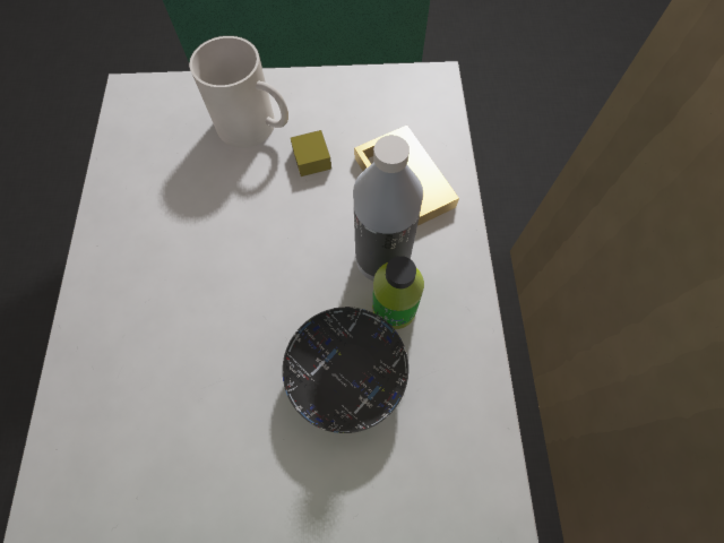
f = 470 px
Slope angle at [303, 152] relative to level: 0°
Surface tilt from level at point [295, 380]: 51°
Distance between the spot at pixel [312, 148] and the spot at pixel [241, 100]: 0.11m
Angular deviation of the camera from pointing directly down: 23°
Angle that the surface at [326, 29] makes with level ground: 90°
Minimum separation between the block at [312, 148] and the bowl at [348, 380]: 0.21m
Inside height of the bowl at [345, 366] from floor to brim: 0.04m
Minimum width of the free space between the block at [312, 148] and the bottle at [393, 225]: 0.12m
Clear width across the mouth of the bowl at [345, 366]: 0.13m
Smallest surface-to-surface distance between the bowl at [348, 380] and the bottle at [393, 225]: 0.05m
